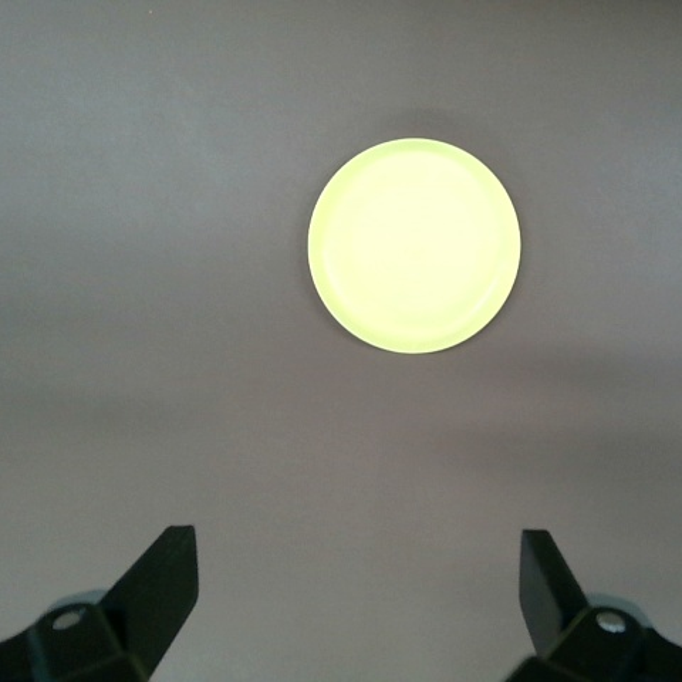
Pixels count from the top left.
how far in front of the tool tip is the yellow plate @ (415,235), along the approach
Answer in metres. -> The yellow plate @ (415,235) is 0.343m ahead.
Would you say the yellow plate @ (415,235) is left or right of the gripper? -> Right, I think.
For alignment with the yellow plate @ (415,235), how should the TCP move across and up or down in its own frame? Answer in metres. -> It's 0.027m to the right and 0.117m up.
